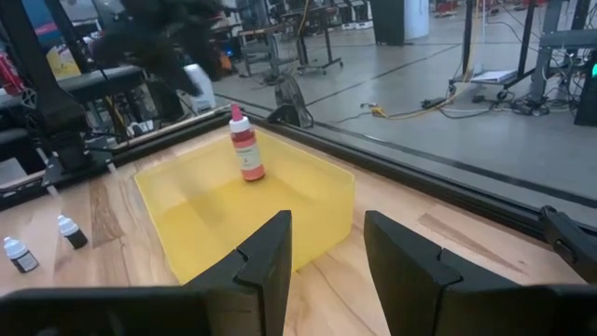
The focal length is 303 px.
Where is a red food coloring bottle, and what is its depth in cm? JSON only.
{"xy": [244, 145], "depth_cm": 43.7}
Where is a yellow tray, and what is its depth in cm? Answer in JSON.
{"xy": [321, 220], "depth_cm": 28.2}
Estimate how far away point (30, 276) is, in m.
0.367
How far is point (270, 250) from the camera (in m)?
0.074
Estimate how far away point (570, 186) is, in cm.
155.6
